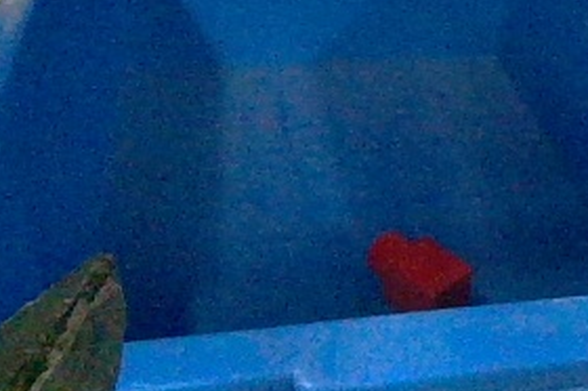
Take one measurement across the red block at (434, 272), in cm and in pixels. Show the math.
Real span ≈ 6.0 cm
Endpoints: (372, 272), (473, 272)
Span in pixels = 473 - 372 = 101 px
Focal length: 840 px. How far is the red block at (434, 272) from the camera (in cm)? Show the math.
Distance = focal length × real span / span in pixels = 840 × 6.0 / 101 = 49.9 cm
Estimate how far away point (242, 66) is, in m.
0.689
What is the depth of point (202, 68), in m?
0.682
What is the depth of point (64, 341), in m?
0.083
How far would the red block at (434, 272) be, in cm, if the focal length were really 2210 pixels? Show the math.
Distance = focal length × real span / span in pixels = 2210 × 6.0 / 101 = 131.3 cm
